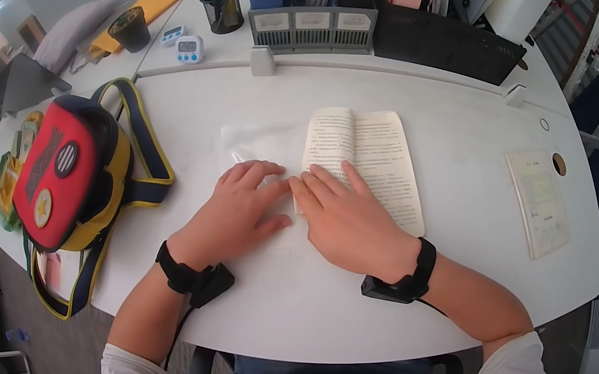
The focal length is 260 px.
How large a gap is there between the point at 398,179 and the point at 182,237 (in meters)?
0.307

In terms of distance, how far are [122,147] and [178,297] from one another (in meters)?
0.274

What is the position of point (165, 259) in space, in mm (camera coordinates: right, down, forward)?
(-158, 86, 266)

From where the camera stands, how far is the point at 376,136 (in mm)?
389

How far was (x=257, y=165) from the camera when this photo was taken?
336 millimetres

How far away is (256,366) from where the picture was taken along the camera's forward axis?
1.424 feet

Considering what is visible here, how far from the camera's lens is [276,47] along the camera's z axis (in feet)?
1.473

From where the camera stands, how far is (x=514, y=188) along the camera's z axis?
1.180ft

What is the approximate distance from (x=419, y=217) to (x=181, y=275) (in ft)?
1.061

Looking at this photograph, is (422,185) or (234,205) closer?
(234,205)

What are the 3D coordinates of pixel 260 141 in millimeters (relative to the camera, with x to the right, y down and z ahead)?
(-63, -73, 405)

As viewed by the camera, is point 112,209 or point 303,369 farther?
point 303,369

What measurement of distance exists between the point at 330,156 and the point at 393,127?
0.122m

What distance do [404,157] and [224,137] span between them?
0.291 m

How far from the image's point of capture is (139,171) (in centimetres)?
39.0

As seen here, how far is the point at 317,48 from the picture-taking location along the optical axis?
0.455 m

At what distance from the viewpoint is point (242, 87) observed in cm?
44.5

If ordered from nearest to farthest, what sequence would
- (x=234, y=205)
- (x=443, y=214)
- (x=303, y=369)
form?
(x=234, y=205) < (x=443, y=214) < (x=303, y=369)

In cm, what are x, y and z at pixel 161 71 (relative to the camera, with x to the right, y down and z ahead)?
(-31.0, -25.3, 47.0)

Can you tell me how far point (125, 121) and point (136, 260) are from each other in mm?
280

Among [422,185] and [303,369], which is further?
[303,369]

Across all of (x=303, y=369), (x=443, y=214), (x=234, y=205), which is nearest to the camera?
(x=234, y=205)

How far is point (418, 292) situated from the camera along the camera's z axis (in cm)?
24.5
